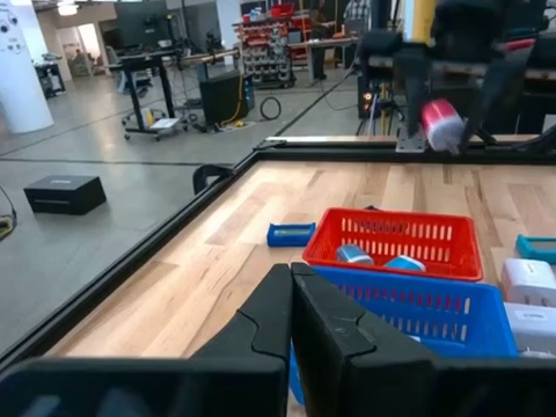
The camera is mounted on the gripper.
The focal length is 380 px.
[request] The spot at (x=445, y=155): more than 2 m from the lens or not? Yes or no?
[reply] No
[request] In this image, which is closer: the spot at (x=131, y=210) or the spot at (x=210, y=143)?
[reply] spot at (x=131, y=210)
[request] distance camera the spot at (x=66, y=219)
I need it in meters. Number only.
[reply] 2.73
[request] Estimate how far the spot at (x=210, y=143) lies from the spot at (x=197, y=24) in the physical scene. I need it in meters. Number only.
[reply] 1.89
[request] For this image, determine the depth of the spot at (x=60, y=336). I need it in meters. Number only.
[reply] 0.37
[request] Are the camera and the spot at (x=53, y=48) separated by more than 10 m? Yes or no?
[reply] No
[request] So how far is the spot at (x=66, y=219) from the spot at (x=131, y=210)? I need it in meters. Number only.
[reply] 0.50
